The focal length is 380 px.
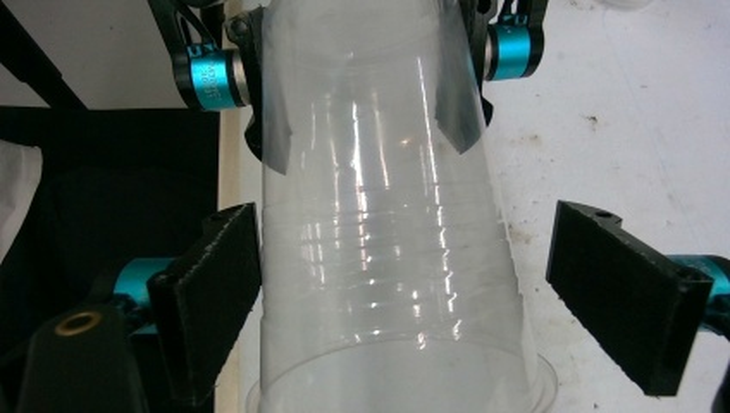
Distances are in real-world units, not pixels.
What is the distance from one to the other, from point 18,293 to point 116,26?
1047mm

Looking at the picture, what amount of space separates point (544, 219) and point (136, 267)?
0.239m

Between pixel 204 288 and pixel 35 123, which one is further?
pixel 35 123

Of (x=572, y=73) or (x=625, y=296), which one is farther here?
(x=572, y=73)

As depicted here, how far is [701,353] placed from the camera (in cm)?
22.2

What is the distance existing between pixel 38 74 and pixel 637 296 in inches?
25.62

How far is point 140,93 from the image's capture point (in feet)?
3.244

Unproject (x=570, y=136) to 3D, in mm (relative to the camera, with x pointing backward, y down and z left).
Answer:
(-272, -51, -150)

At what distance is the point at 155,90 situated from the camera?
3.256ft

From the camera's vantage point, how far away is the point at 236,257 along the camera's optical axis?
84 mm

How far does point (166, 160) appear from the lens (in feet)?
1.391

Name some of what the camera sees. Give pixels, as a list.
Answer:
- cup (388, 284)

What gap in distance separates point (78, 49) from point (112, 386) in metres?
1.331

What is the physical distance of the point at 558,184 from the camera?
25.8 centimetres

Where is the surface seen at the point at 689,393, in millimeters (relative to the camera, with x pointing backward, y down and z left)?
(-214, 108, -187)

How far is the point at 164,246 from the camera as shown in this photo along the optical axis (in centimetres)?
35.4

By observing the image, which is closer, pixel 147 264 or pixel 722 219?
pixel 147 264

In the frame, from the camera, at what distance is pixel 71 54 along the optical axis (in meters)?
1.027
